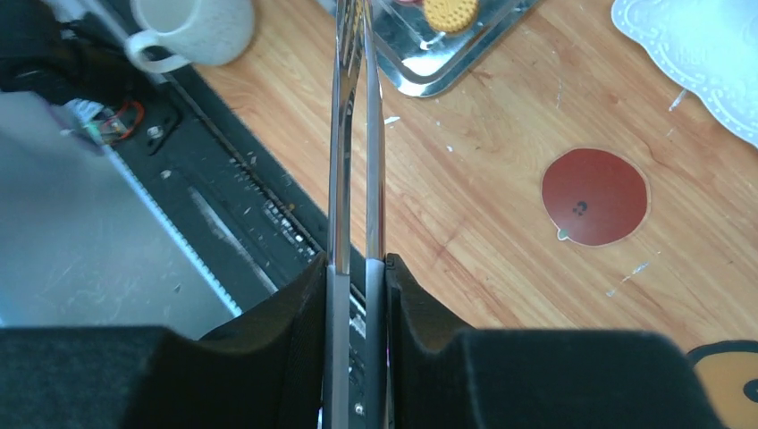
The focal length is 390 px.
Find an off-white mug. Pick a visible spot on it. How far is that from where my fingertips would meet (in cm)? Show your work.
Where the fingertips would meet: at (360, 263), depth ≈ 14.9 cm
Off-white mug: at (201, 29), depth ≈ 35.1 cm
Forward = object depth - fingertip depth = 35.1 - 14.9 = 20.2 cm
Right of the fingertips ≈ -15.4 cm
Down from the fingertips ≈ -18.8 cm
Distance = sqrt(forward^2 + right^2 + down^2) = sqrt(20.2^2 + (-15.4)^2 + (-18.8)^2) = 31.6 cm
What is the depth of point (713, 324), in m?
0.31
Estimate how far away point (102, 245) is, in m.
0.50
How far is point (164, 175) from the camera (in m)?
0.46
